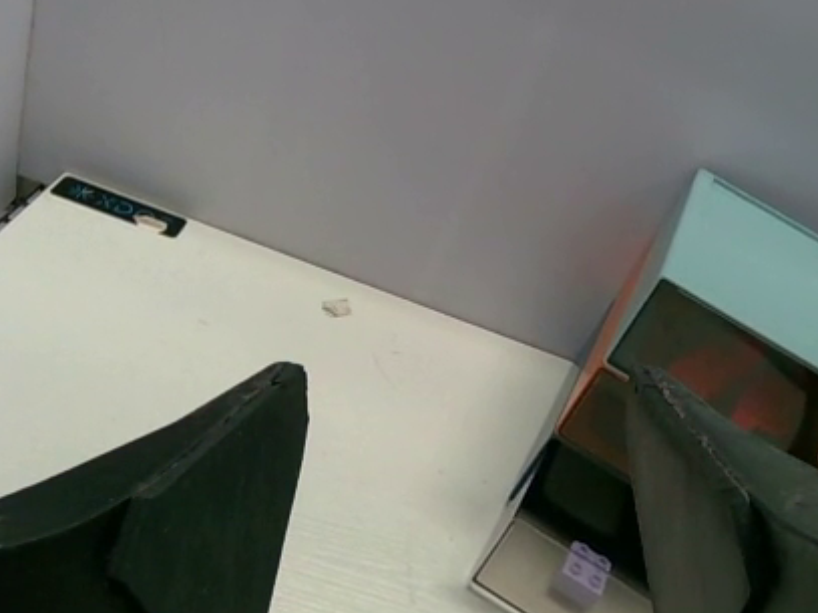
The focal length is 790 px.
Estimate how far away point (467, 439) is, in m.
0.652
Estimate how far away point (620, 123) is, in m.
0.663
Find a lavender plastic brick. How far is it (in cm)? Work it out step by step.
Position in the image: (579, 581)
Opposite edges: (569, 602), (595, 552)
Apparent size = √((595 - 569)² + (602 - 552)²) = 56 px
Physical size ≈ 4.0 cm
Depth = focal length · physical size / apparent size = 790 · 4.0 / 56 = 56.4 cm
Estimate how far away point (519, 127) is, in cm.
66.8
